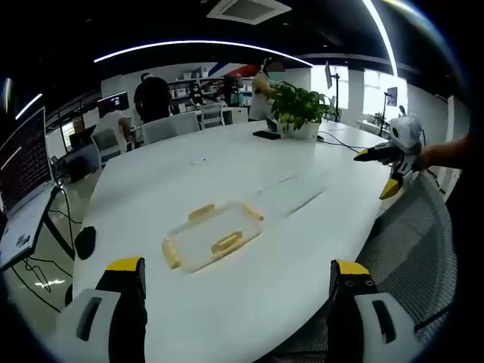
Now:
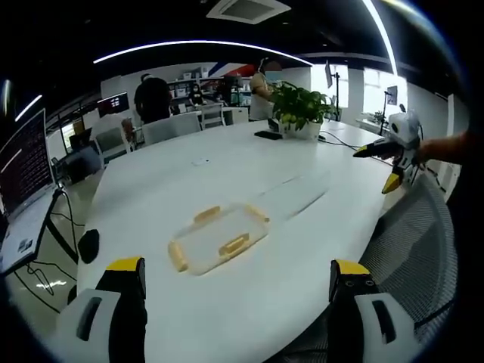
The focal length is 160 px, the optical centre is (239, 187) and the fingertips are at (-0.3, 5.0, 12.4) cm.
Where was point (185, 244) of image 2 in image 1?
[179, 241]
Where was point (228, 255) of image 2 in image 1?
[220, 253]
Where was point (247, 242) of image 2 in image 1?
[240, 240]
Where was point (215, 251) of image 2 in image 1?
[208, 249]
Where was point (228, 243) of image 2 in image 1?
[221, 241]
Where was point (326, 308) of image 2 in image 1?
[321, 307]
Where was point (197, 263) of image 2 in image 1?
[191, 260]
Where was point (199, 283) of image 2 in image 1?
[194, 282]
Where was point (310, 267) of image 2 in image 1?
[306, 266]
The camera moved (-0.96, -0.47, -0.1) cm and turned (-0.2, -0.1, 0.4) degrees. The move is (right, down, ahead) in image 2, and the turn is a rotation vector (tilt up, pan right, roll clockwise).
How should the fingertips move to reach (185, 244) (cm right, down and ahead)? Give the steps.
Match in image 1: (179, 241)
Lens distortion: small
Without the rotation = (179, 241) rotated by (0.2, 0.1, -0.4) degrees = (180, 241)
Disparity in x = 180 - 185 = -5 px, too small to triangulate
Depth by eye ~ 28.0 cm
Right of the camera ~ -10.3 cm
Down from the camera ~ 10.9 cm
Offset = (right, down, depth) - fingertips = (-10.3, 10.9, 28.0) - (-0.3, 5.0, 12.4) = (-10.0, 5.9, 15.6) cm
If I closed now, would that point be between the fingertips? no
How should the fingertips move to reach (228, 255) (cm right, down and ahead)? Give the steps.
Match in image 1: (220, 253)
Lens distortion: small
Without the rotation = (220, 253) rotated by (0.2, 0.1, -0.4) degrees = (221, 252)
Disparity in x = 221 - 228 = -7 px, too small to triangulate
Depth by eye ~ 24.7 cm
Right of the camera ~ -1.9 cm
Down from the camera ~ 11.3 cm
Offset = (right, down, depth) - fingertips = (-1.9, 11.3, 24.7) - (-0.3, 5.0, 12.4) = (-1.6, 6.3, 12.3) cm
If I closed now, would that point be between the fingertips? no
